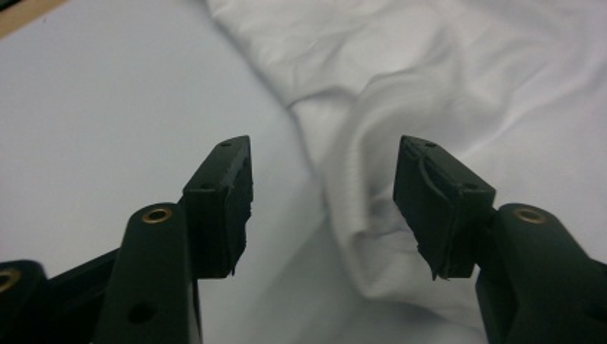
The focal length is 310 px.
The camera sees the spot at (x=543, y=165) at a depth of 143mm.
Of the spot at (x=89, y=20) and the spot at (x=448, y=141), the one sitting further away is the spot at (x=89, y=20).
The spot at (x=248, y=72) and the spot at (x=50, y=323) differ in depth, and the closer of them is the spot at (x=50, y=323).
